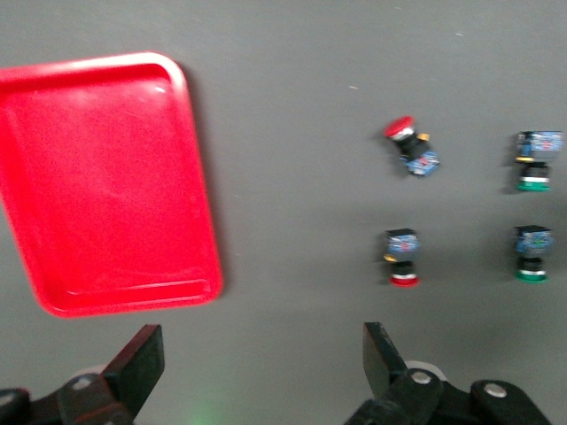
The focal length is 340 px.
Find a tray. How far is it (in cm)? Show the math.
Position in the image: (98, 176)
Opposite edges: (90, 59), (120, 313)
Size in pixels = √((120 - 90)² + (313 - 59)²) = 256 px
Actual size ≈ 33.8 cm
Depth = focal length · actual size / size in pixels = 340 · 33.8 / 256 = 44.9 cm
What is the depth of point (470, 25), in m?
0.419
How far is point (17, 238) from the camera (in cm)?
45.8
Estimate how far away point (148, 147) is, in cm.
45.4
